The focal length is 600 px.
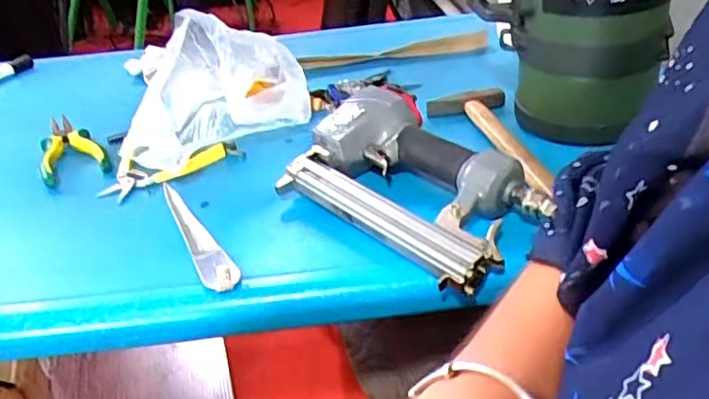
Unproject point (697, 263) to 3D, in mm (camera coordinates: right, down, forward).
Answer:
(115, 21, 200)

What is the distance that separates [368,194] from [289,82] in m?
0.220

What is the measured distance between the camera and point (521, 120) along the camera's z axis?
2.225 ft

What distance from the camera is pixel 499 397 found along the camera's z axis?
239mm

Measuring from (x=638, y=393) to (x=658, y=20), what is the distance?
482 mm

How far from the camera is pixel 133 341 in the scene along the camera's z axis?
476 mm

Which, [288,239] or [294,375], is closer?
[288,239]

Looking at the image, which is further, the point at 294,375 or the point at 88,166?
the point at 294,375

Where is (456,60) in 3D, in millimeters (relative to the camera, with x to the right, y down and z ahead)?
(146, -200, 859)

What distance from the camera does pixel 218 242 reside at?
20.66 inches

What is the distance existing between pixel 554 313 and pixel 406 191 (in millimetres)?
315

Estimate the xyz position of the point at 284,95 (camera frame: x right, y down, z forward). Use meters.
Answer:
(-0.079, -0.118, 0.678)

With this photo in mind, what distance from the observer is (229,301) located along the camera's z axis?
0.475 meters

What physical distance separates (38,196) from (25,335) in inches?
7.83

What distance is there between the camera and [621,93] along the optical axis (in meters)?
0.611

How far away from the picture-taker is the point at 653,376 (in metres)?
0.179

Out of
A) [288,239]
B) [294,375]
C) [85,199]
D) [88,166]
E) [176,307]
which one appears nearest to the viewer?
[176,307]

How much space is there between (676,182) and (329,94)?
56.2 cm

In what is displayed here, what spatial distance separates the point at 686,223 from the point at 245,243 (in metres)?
0.395

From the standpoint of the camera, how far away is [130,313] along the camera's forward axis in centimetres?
47.3

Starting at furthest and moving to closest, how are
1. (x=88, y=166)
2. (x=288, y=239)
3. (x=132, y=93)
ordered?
(x=132, y=93), (x=88, y=166), (x=288, y=239)

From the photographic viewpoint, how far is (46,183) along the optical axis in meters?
0.623

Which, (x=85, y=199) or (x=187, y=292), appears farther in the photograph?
(x=85, y=199)
